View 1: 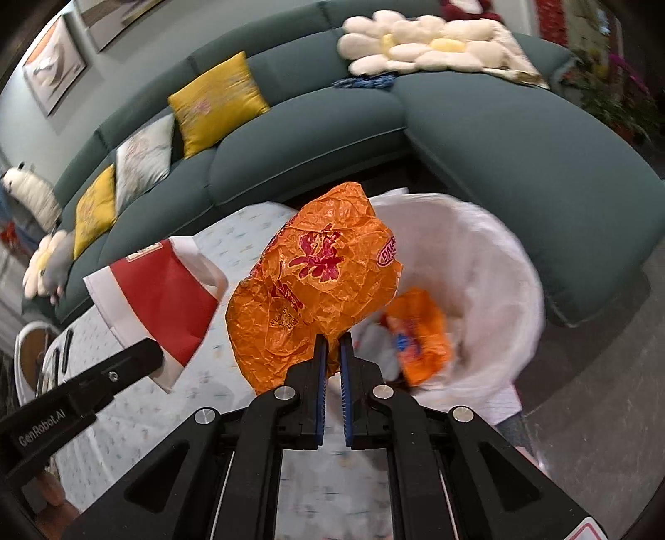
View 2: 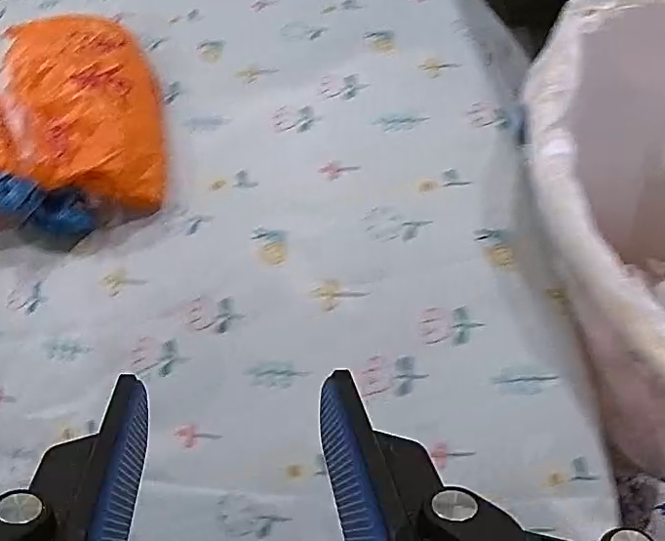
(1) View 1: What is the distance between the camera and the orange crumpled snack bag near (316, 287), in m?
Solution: 0.113 m.
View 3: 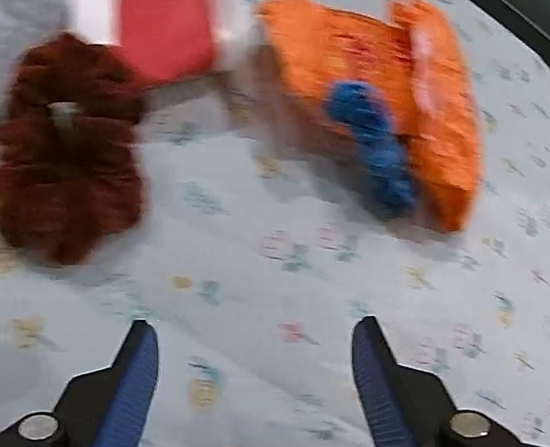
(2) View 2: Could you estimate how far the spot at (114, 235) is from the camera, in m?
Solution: 0.281 m.
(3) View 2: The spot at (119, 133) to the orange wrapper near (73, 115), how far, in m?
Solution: 0.026 m.
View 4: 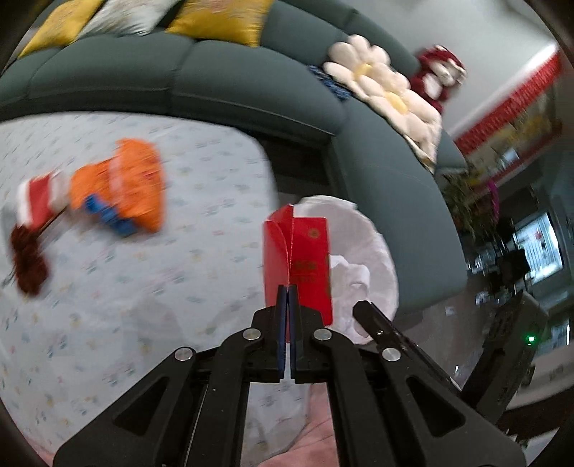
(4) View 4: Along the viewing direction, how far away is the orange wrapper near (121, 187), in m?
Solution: 0.209 m.
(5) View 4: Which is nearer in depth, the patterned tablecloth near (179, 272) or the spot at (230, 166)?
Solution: The patterned tablecloth near (179, 272).
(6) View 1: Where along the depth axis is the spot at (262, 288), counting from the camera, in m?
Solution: 0.150 m.
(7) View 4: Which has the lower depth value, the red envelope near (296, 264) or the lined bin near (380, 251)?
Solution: The red envelope.
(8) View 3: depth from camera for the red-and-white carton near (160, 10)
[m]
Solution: 0.214 m.
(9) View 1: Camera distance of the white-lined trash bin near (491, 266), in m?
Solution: 0.265 m.
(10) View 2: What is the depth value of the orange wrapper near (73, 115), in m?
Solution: 0.266 m.
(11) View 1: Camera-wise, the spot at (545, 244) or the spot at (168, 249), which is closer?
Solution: The spot at (168, 249).
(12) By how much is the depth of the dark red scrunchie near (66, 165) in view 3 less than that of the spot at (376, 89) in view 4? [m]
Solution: 0.837 m.
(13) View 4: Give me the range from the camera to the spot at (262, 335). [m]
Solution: 0.078 m.
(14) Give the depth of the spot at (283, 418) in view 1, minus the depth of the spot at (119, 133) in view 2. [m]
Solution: -0.198 m.
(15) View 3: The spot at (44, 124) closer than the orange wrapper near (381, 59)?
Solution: Yes.
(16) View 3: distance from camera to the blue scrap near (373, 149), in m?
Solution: 0.246 m.
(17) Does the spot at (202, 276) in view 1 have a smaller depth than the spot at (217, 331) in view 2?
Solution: Yes.
